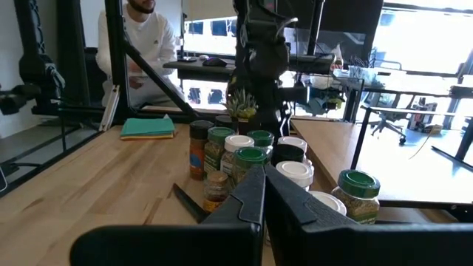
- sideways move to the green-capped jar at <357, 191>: Right: 4.7 in
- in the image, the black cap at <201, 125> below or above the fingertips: Above
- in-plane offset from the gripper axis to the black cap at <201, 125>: Left: 3.2 in, down: 3.1 in
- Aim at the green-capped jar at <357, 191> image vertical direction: Down
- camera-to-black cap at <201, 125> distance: 16.5 in
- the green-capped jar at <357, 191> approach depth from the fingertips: 5.2 in
